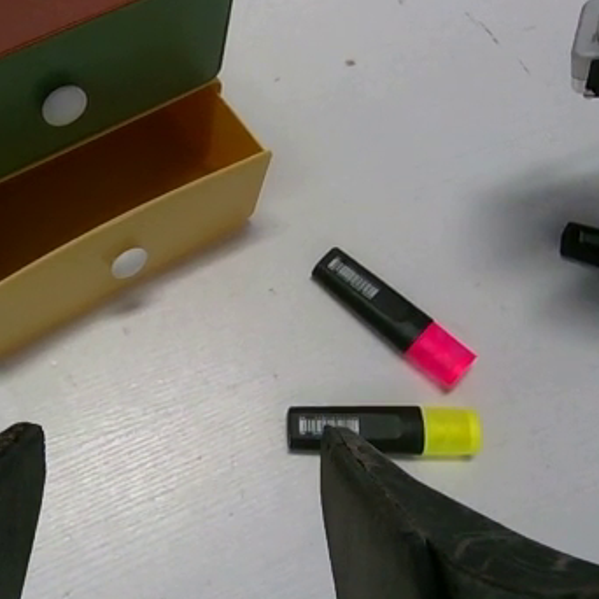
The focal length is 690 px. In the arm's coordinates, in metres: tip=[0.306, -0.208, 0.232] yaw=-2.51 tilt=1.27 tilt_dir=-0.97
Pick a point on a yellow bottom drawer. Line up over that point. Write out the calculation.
Yellow bottom drawer: pixel (140, 216)
Spot straight below the gripper: (152, 556)
Offset right in the image ~ -0.013 m
Offset up in the image ~ 0.155 m
Image right, in the arm's axes = (cos(yaw), sin(yaw)) = (cos(-2.51), sin(-2.51)) = (-0.807, -0.590)
Image up, in the arm's axes = (-sin(yaw), cos(yaw)) = (0.590, -0.807)
Move = offset right * image right + offset up * image up = -0.013 * (-0.807, -0.590) + 0.155 * (0.590, -0.807) = (0.102, -0.117) m
New position = tip + move = (0.306, -0.208) + (0.102, -0.117) = (0.408, -0.325) m
Length of the move = sqrt(0.102**2 + (-0.117)**2) = 0.155 m
Lined up to begin with (within 0.02 m)? 0.155 >= 0.02, so no
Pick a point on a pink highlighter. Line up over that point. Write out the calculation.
Pink highlighter: pixel (424, 344)
Spot straight below the gripper: (152, 556)
Offset right in the image ~ 0.150 m
Offset up in the image ~ 0.116 m
Image right, in the arm's axes = (cos(yaw), sin(yaw)) = (cos(-2.51), sin(-2.51)) = (-0.807, -0.590)
Image up, in the arm's axes = (-sin(yaw), cos(yaw)) = (0.590, -0.807)
Move = offset right * image right + offset up * image up = 0.150 * (-0.807, -0.590) + 0.116 * (0.590, -0.807) = (-0.053, -0.182) m
New position = tip + move = (0.306, -0.208) + (-0.053, -0.182) = (0.253, -0.390) m
Length of the move = sqrt((-0.053)**2 + (-0.182)**2) = 0.190 m
Lined up to begin with (within 0.02 m)? 0.190 >= 0.02, so no
